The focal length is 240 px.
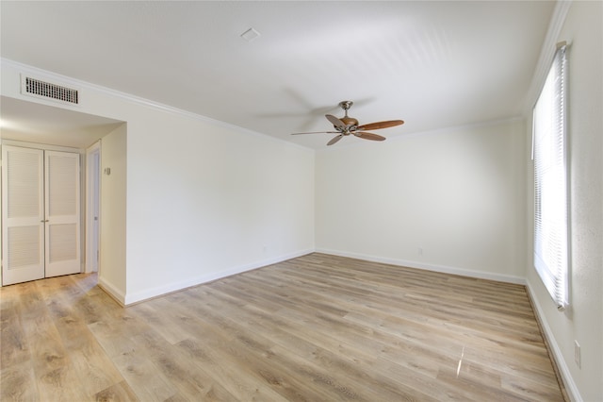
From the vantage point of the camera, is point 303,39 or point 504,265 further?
point 504,265

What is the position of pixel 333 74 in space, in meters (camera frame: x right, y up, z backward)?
(0.33, 1.34, -2.57)

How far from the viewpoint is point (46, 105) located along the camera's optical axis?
254cm

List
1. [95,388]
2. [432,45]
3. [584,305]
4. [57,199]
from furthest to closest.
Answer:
1. [57,199]
2. [432,45]
3. [95,388]
4. [584,305]

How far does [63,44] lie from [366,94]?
302cm

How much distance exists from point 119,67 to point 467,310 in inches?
182

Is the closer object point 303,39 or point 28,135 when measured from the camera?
point 303,39

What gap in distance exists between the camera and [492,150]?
4.05 meters

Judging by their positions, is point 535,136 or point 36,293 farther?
point 36,293

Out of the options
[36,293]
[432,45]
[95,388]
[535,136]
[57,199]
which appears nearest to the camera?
[95,388]

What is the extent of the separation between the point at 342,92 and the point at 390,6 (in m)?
1.31

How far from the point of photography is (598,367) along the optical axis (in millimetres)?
1189

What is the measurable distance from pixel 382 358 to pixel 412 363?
8.7 inches

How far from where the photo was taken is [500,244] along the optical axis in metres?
3.97

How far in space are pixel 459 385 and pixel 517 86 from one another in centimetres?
321

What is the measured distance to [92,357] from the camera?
202 cm

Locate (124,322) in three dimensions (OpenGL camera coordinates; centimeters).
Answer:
(-189, -130, -261)

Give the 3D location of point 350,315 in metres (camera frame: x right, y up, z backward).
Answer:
(0.56, -1.30, -2.77)

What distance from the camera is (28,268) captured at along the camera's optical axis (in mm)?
3926

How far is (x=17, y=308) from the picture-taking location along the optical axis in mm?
2928

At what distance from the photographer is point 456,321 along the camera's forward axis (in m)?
2.63

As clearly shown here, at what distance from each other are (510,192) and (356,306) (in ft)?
10.4

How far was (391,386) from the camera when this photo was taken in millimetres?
1701
